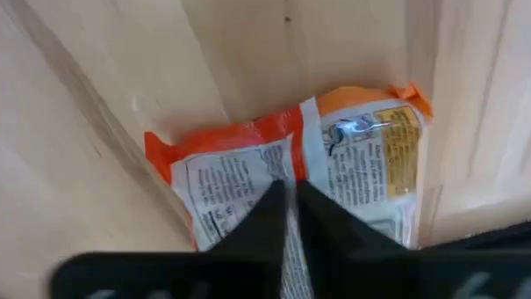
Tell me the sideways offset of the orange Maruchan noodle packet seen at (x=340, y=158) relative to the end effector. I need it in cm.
1.8 to the right
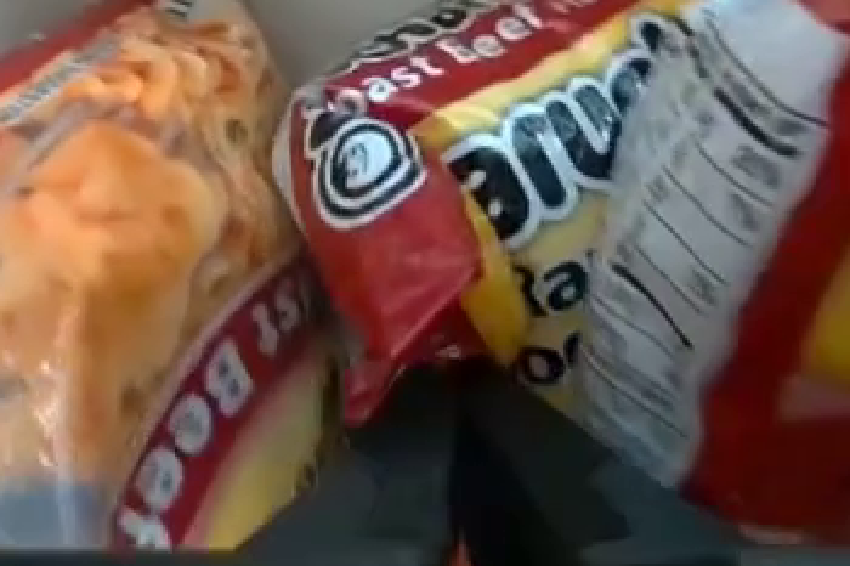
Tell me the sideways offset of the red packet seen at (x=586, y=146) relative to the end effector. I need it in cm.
1.3 to the right
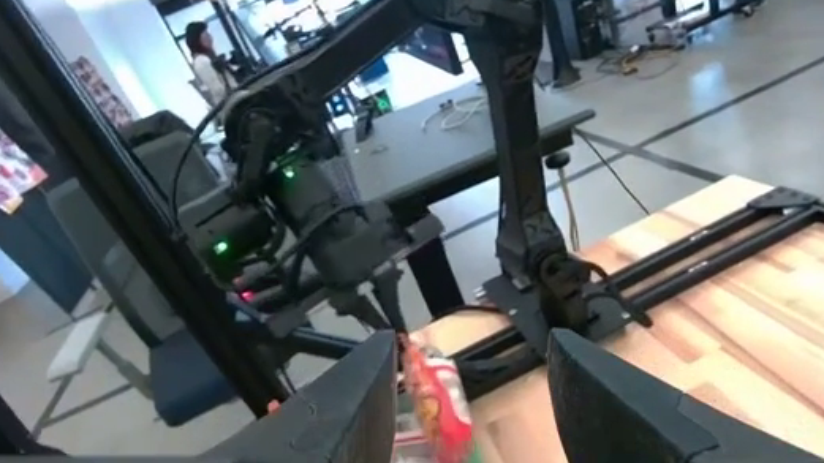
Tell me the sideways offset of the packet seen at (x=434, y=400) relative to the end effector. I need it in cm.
0.6 to the left
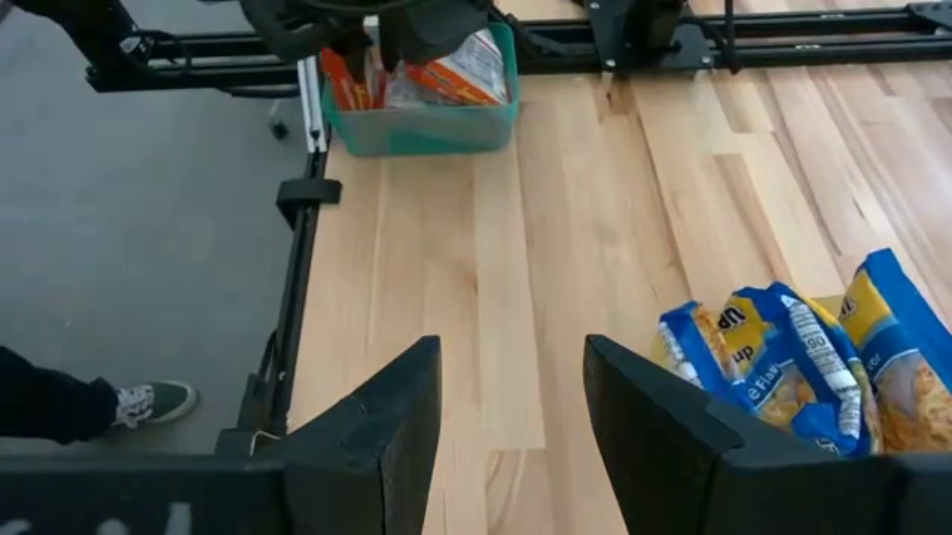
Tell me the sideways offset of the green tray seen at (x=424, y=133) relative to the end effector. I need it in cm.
5.7 to the left
